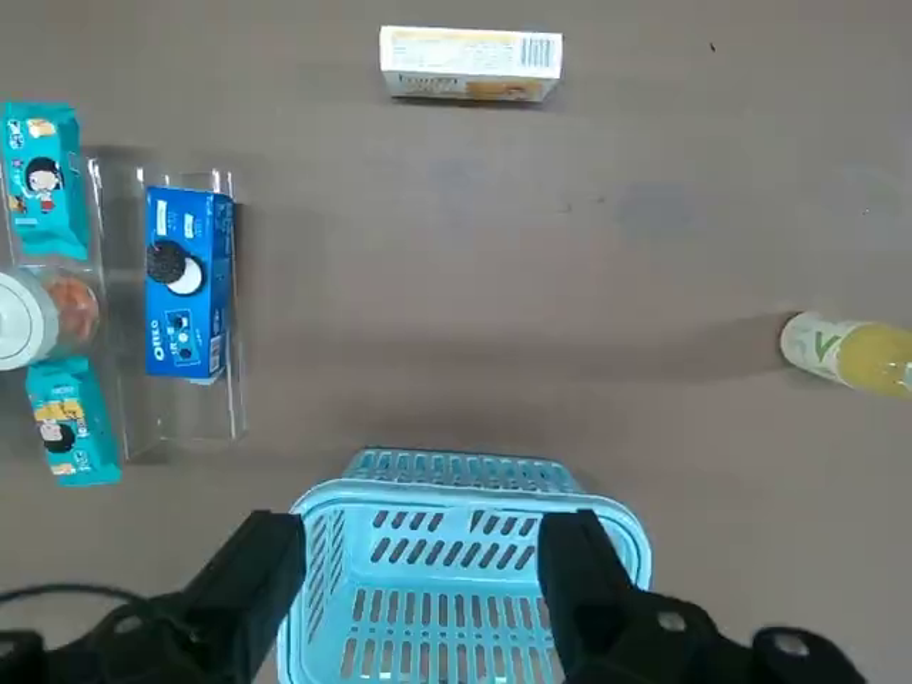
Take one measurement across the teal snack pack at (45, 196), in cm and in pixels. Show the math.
True span ≈ 12.1 cm
Endpoints: (35, 103), (52, 254)
Span in the image = √((52 - 35)² + (254 - 103)²) = 152 px
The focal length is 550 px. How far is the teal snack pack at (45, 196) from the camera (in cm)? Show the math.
Depth = focal length × true span / span in the image = 550 × 12.1 / 152 = 43.8 cm
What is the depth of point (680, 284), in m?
0.61
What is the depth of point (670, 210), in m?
0.59
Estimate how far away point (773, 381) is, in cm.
63.6
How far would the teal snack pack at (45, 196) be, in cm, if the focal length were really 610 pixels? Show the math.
Depth = focal length × true span / span in the image = 610 × 12.1 / 152 = 48.6 cm
